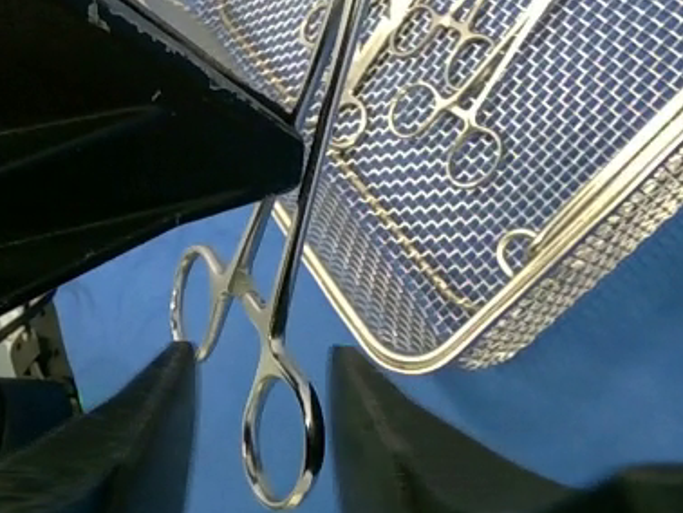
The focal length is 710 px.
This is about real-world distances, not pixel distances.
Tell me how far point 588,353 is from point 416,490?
0.231 m

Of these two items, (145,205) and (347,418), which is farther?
(145,205)

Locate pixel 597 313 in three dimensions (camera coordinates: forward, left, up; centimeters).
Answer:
(28.7, -9.8, -2.2)

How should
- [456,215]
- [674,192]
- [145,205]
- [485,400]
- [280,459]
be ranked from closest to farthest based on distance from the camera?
1. [145,205]
2. [674,192]
3. [485,400]
4. [456,215]
5. [280,459]

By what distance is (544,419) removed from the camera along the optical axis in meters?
0.291

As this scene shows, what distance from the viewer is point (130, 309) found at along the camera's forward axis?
0.465 meters

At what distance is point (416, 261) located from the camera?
337 millimetres

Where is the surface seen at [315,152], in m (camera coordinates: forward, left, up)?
(0.141, 0.005, 0.021)

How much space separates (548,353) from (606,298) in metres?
0.031

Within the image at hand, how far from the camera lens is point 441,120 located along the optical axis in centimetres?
34.4

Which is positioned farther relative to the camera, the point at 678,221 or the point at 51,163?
the point at 678,221

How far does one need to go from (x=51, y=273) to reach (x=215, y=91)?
0.042 m

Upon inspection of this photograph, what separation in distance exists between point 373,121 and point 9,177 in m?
0.273

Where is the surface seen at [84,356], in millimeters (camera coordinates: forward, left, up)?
(487, 182, -71)

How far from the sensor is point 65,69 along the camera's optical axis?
0.104m

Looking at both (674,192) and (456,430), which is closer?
(456,430)

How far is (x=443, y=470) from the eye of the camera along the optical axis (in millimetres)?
80

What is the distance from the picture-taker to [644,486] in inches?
1.36

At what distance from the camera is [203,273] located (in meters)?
0.429

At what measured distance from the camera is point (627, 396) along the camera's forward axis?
0.902ft

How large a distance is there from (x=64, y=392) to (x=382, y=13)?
0.320 meters

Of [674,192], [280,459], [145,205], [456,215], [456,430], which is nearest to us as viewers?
[456,430]

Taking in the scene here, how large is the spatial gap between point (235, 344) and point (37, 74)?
0.308 m
